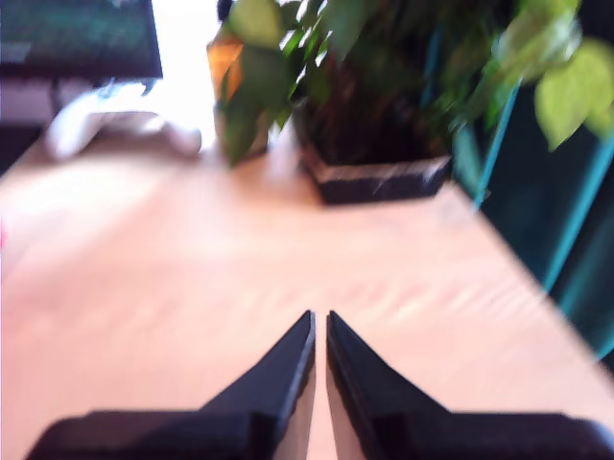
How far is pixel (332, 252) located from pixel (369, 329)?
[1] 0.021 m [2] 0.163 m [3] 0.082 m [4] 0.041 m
[3] 0.082 m
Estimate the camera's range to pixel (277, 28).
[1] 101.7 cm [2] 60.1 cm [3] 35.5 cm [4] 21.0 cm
[3] 35.5 cm
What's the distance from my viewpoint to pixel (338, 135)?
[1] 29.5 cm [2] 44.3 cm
[2] 44.3 cm
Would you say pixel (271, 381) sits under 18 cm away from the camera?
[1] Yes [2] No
[1] Yes
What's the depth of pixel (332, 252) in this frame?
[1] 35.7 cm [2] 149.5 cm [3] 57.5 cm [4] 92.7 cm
[1] 35.7 cm
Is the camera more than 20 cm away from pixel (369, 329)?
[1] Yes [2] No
[1] Yes
